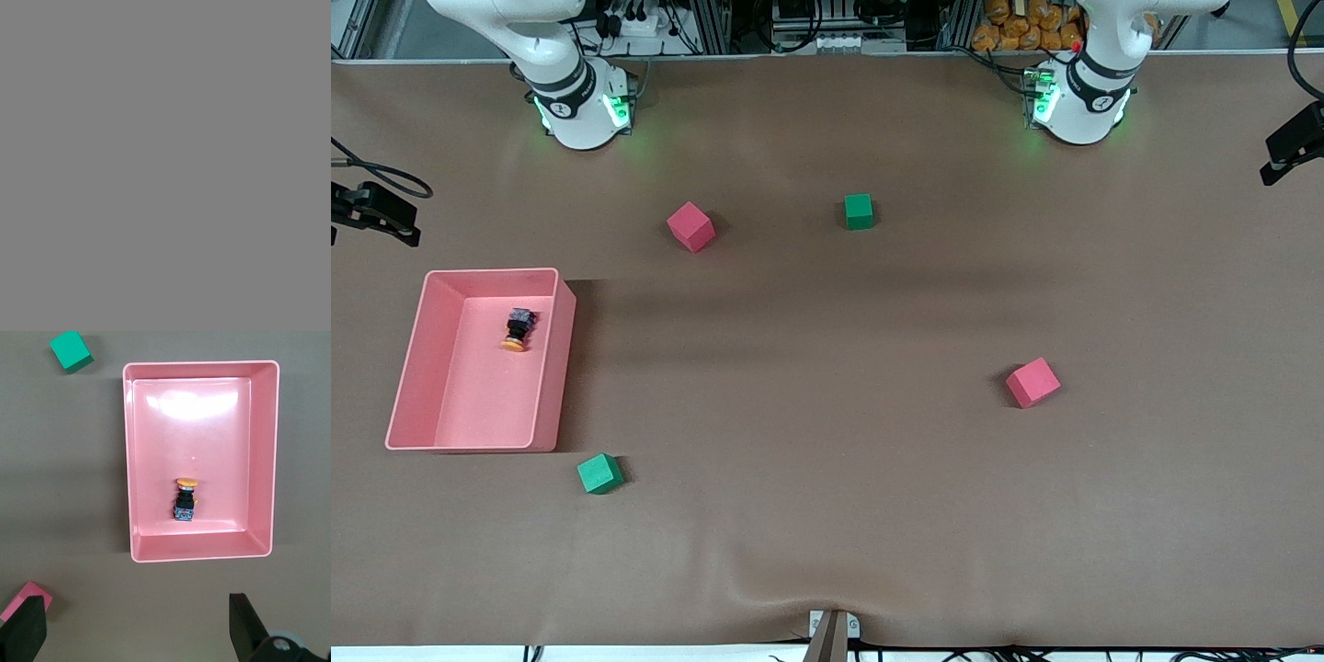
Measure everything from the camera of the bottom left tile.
* **jaw tips to the tray at (263,451) forward along the approach axis:** 389 millimetres
* **gripper-frame up/down to the tray at (263,451):** Up: 73 millimetres
* **the tray at (263,451) horizontal side vs hand:** Right
